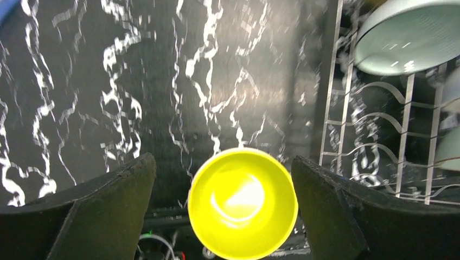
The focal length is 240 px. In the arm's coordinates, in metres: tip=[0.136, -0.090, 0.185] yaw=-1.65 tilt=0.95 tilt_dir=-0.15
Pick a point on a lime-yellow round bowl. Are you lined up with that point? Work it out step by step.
Lime-yellow round bowl: pixel (243, 207)
Where the gripper would land if it went straight down: (214, 155)
Offset right in the image ≈ 0.038 m
Offset up in the image ≈ -0.065 m
Image right, in the arm's axes = (cos(yaw), sin(yaw)) = (cos(-1.65), sin(-1.65)) = (-0.079, -0.997)
Image up, in the arm's axes = (-sin(yaw), cos(yaw)) = (0.997, -0.079)
Move = offset right × image right + offset up × image up = 0.038 × (-0.079, -0.997) + (-0.065) × (0.997, -0.079) = (-0.068, -0.033) m
New position = tip + move = (0.136, -0.090) + (-0.068, -0.033) = (0.068, -0.123) m
Length of the move = √((-0.068)² + (-0.033)²) = 0.076 m
Lined up (within 0.02 m)? 0.076 ≥ 0.02, so no
